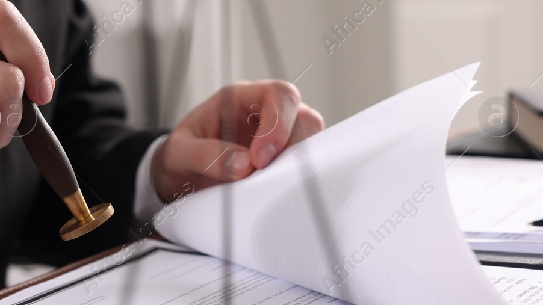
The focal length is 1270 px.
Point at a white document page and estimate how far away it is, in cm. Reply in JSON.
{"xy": [361, 218], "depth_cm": 85.3}
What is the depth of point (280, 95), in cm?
109.3
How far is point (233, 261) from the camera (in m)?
0.992
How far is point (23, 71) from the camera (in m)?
0.890
